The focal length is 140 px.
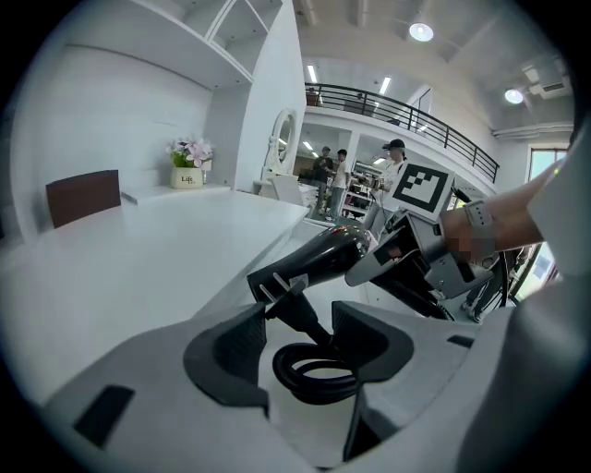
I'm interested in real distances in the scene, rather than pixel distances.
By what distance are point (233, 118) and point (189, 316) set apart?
2.430 feet

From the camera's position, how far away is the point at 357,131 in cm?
293.7

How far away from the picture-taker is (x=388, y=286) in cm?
16.1

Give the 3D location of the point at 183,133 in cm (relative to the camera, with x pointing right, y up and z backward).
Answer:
(-51.3, 46.5, -44.2)

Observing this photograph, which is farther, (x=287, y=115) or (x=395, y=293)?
(x=287, y=115)

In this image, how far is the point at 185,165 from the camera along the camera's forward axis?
39.2 cm

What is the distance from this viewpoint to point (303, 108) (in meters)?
1.64

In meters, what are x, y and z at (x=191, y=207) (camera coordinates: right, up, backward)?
(-0.267, 0.073, -0.304)

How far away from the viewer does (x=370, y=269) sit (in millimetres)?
164

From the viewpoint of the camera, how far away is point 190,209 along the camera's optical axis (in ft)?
0.95

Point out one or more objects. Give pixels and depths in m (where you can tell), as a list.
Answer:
- flower pot (187, 178): 0.408 m
- coiled black power cord (318, 375)

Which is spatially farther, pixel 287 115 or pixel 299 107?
pixel 299 107

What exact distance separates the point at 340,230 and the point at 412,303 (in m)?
0.15

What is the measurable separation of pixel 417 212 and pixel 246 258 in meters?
0.21

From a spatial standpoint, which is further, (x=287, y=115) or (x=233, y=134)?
(x=287, y=115)

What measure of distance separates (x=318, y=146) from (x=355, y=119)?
127.4 centimetres

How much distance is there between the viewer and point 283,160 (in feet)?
5.35

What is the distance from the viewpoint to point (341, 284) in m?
0.37
